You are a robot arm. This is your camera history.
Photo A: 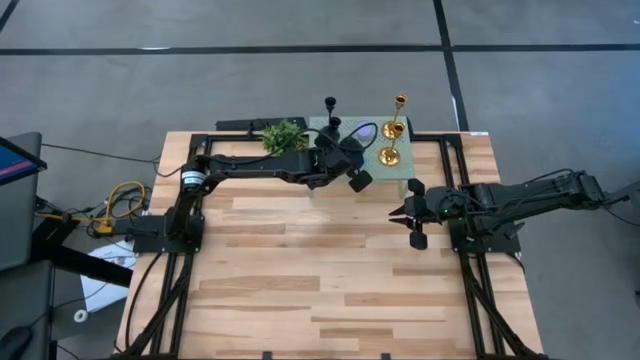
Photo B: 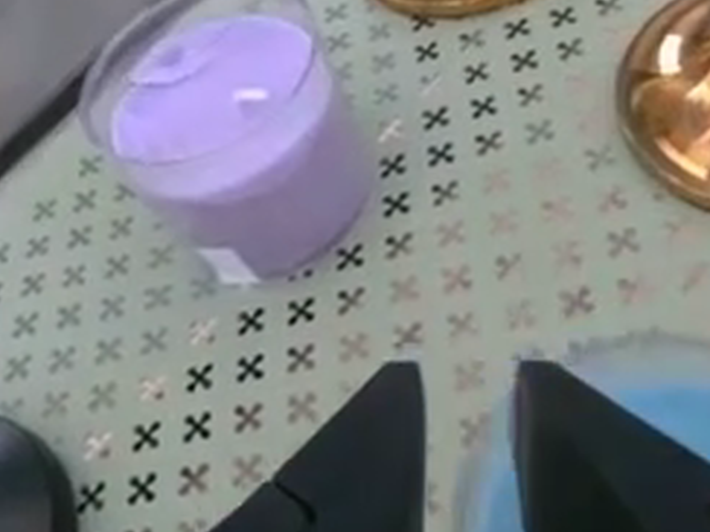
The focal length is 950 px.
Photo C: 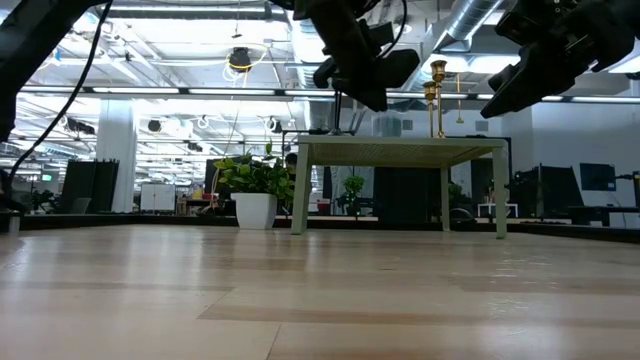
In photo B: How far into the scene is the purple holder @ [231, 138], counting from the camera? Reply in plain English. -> Looks like 18.6 centimeters.
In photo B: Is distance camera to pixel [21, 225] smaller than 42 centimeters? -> yes
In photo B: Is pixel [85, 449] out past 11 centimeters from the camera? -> yes
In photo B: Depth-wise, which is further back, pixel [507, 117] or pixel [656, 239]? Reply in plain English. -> Pixel [507, 117].
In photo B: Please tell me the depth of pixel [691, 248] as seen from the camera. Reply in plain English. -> 18.5 centimeters, roughly.
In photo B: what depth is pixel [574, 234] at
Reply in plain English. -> I'd estimate 19.5 centimeters.
